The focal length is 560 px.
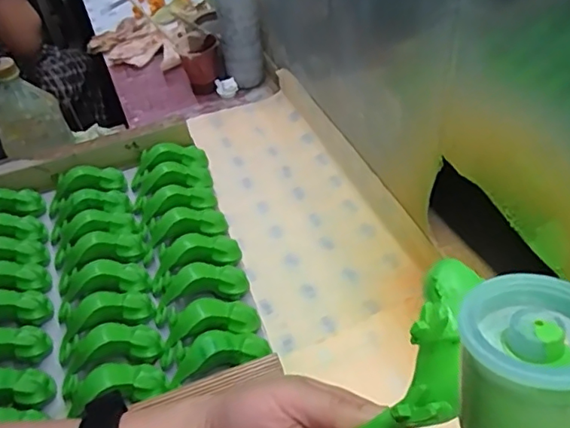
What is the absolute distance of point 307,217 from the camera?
2.177 ft

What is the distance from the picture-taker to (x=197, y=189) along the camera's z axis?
26.06 inches

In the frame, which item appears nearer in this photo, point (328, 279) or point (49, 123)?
point (328, 279)

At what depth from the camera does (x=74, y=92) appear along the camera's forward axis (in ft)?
4.249

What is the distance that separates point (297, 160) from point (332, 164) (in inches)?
1.86

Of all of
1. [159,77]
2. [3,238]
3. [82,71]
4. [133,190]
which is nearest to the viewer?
[3,238]

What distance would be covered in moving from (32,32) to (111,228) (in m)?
0.682

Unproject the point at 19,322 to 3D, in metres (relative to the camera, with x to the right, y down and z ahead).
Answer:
(-0.264, 0.108, 0.562)

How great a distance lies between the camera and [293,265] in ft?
2.024

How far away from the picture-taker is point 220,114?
83.2 cm

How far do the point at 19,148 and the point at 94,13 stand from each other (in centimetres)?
45.8

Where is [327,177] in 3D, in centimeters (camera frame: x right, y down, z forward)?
(5.3, -4.6, 70.8)

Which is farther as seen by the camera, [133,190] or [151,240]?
[133,190]

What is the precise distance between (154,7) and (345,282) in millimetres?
757

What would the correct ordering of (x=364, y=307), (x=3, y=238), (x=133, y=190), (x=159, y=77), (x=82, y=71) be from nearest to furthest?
(x=364, y=307)
(x=3, y=238)
(x=133, y=190)
(x=159, y=77)
(x=82, y=71)

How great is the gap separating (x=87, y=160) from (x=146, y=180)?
0.094 metres

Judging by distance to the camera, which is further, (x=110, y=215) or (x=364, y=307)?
(x=110, y=215)

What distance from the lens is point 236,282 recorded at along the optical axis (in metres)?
0.567

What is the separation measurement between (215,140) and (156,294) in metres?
0.270

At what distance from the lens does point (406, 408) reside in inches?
9.37

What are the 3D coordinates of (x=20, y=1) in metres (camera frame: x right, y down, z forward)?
(-0.487, -0.392, 1.040)

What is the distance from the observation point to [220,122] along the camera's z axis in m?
0.819

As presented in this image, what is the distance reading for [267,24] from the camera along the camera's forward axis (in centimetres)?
80.7
